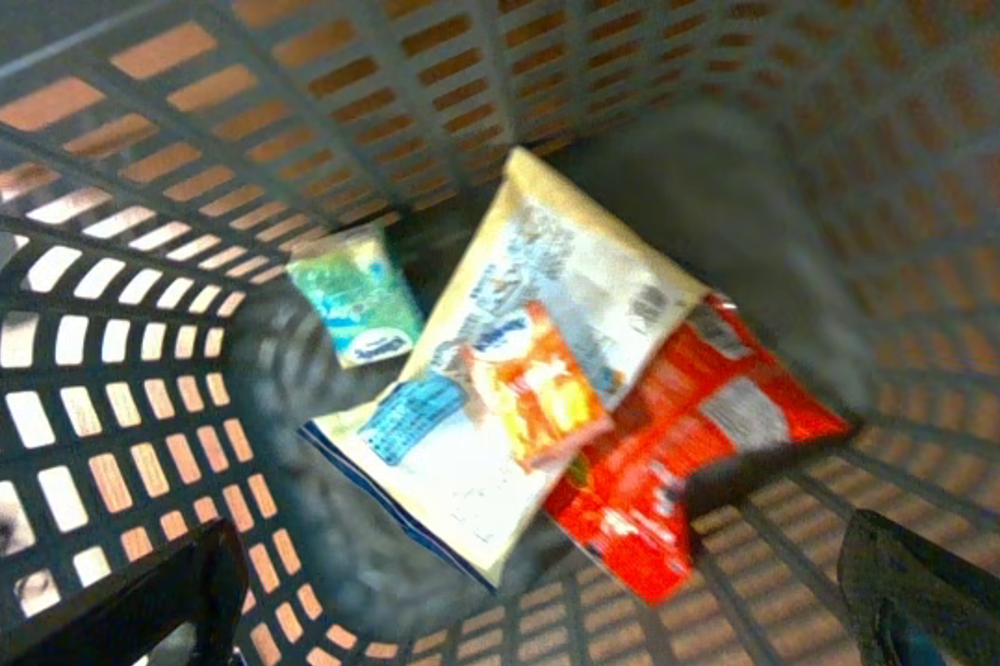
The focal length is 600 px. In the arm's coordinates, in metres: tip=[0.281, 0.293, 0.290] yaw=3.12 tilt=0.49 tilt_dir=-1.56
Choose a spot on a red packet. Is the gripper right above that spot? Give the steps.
Red packet: at (717, 405)
Going straight down, the gripper lands at: (554, 415)
Gap right in the picture ≈ 0.084 m
Gap up in the picture ≈ 0.005 m
Picture right, in the arm's axes = (cos(yaw), sin(yaw)) = (cos(3.12), sin(3.12)) = (-1.000, 0.022)
Picture up, in the arm's axes = (-sin(yaw), cos(yaw)) = (-0.022, -1.000)
Move = gap right · picture right + gap up · picture up = 0.084 · (-1.000, 0.022) + 0.005 · (-0.022, -1.000) = (-0.084, -0.003) m
Target = tip + move = (0.281, 0.293) + (-0.084, -0.003) = (0.197, 0.290) m
Distance to move = √((-0.084)² + (-0.003)²) = 0.084 m
Lined up (within 0.02 m)? 0.084 ≥ 0.02, so no
